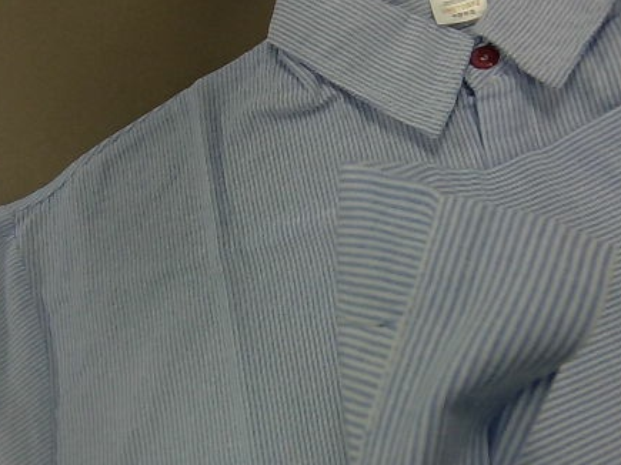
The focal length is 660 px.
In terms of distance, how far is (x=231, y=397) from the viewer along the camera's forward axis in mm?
310

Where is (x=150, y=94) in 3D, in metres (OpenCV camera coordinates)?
(-0.087, -0.075, 0.365)

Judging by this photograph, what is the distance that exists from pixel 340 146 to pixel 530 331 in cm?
19.3

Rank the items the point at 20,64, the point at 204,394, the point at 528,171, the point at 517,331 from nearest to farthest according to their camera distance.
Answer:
the point at 517,331 → the point at 528,171 → the point at 204,394 → the point at 20,64

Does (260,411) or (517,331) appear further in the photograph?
(260,411)

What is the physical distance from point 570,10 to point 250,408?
0.758ft

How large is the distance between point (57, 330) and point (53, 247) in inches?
1.81

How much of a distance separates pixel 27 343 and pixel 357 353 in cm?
25.5

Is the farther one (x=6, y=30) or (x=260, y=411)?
(x=6, y=30)

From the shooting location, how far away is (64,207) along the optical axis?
36.8cm

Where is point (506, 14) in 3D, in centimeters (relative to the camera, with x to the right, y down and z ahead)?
(9.0, -10.0, 30.4)

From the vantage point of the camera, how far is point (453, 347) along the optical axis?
0.149m

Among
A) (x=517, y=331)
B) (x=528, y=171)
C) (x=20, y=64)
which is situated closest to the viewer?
(x=517, y=331)

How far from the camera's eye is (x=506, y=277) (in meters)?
0.148

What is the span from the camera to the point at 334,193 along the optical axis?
319mm

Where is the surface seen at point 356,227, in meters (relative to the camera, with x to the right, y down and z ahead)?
(0.012, -0.001, 0.170)

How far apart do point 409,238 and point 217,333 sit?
7.15 inches

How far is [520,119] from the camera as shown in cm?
29.6

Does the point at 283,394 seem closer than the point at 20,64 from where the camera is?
Yes

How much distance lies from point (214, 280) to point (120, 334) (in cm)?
5.9

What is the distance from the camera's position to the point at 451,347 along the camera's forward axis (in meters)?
0.149

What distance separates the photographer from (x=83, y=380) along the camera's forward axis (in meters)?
0.340

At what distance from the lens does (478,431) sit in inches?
6.14
